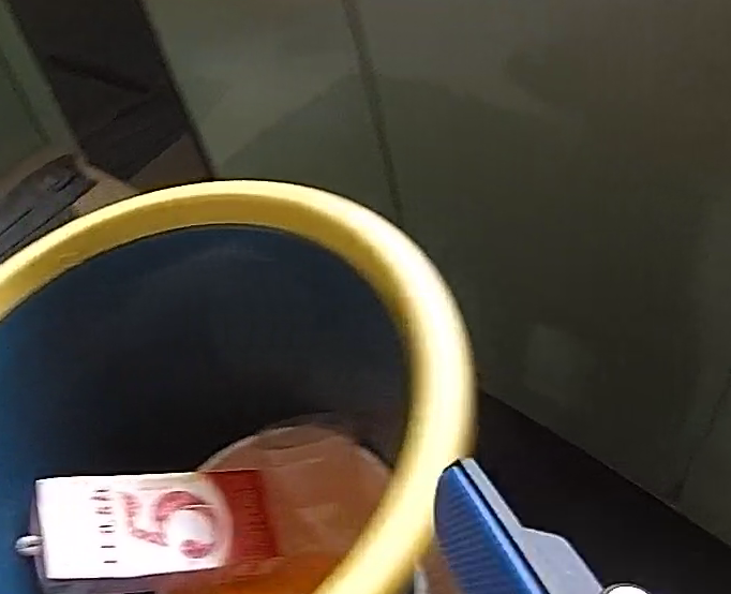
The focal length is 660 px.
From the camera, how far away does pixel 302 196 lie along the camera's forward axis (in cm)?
26.9

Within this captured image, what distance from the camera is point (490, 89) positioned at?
0.536 metres

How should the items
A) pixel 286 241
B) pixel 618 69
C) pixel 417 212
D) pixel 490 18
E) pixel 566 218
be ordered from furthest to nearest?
pixel 417 212, pixel 566 218, pixel 490 18, pixel 618 69, pixel 286 241

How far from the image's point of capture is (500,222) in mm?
645

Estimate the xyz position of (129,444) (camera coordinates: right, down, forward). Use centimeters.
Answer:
(-12.6, 8.1, 33.5)

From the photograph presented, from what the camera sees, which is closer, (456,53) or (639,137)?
(639,137)

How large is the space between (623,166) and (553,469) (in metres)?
0.461

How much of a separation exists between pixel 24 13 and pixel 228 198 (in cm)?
116.6

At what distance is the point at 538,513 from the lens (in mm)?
786

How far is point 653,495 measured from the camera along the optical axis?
0.765m

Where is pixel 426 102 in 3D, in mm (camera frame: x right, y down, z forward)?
(62, -180, 602)

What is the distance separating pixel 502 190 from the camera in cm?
61.3

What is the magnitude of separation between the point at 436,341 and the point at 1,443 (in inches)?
8.23

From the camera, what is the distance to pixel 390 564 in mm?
158

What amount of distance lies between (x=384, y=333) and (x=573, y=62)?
31.5 centimetres

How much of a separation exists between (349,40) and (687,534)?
69.2 cm

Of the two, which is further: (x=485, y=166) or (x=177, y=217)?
(x=485, y=166)

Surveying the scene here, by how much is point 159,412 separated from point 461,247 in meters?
0.451

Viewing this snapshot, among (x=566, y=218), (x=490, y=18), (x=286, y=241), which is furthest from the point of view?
(x=566, y=218)

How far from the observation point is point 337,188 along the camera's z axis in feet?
2.677

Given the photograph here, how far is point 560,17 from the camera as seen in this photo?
0.440m

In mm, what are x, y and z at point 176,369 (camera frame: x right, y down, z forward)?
(-97, 38, 330)

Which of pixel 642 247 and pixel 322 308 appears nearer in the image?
pixel 322 308
